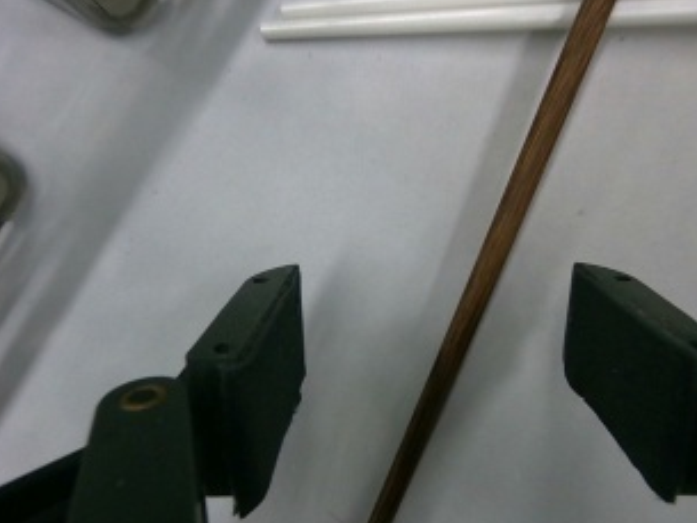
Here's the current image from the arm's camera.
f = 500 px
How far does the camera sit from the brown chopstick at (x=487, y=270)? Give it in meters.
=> Approx. 0.116 meters.
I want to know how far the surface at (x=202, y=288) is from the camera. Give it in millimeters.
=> Approx. 123 millimeters.
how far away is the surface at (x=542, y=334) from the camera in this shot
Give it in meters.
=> Approx. 0.115 meters.
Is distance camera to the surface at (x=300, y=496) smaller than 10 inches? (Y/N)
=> Y.
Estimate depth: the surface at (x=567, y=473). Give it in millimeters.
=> Approx. 112 millimeters.
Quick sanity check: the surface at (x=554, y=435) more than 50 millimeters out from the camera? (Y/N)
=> Y.
